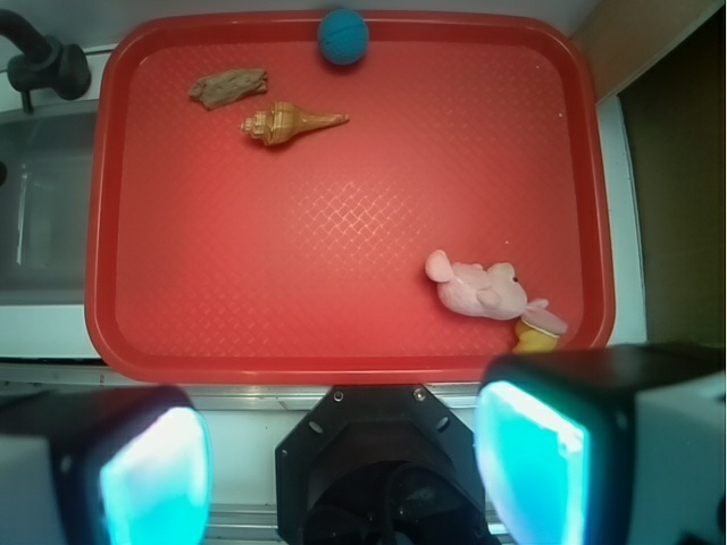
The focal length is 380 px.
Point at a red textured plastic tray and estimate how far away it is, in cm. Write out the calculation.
Pixel: (342, 329)
Opposite edges: (91, 198), (604, 198)
Apparent size = 604 - 91 = 513 px
Real size ≈ 43.7 cm
Depth = focal length * real size / apparent size = 380 * 43.7 / 513 = 32.4 cm
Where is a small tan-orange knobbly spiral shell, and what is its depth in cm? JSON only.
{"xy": [290, 120], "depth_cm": 31.0}
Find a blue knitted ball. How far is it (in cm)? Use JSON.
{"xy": [343, 38], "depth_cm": 30.7}
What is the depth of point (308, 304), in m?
0.312
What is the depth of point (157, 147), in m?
0.322
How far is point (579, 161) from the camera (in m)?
0.321
